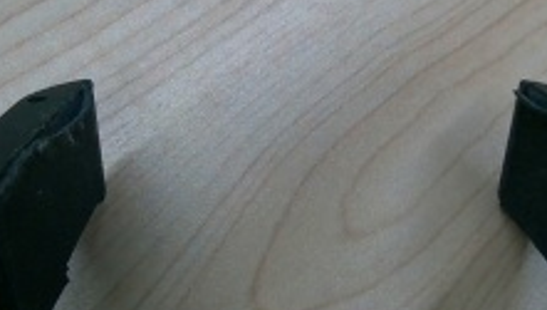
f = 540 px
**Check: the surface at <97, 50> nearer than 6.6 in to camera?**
yes

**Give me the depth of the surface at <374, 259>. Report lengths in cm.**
roughly 9.8 cm

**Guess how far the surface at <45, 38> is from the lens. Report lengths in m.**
roughly 0.114 m

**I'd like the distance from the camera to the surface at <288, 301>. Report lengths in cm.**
roughly 9.5 cm

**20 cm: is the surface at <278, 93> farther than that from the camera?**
no

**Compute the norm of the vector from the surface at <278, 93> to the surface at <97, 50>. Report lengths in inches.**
roughly 1.6 in

